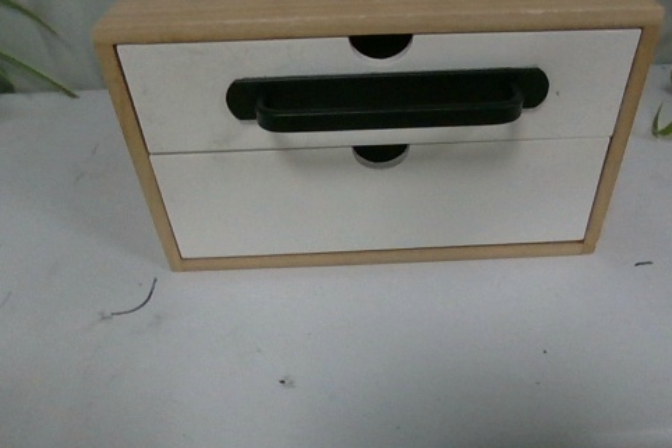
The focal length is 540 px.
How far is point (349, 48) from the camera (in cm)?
34.6
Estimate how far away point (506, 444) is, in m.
0.356
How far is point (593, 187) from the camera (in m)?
0.420
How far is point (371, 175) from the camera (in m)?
0.387
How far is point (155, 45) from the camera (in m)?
0.328
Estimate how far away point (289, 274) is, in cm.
43.6
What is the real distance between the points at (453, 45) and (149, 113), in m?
0.200
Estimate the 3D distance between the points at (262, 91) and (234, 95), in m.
0.018
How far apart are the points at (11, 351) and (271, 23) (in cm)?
29.2
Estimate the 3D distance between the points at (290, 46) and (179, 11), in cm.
7.4
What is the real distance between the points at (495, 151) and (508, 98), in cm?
5.4
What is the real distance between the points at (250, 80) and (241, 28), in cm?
3.2
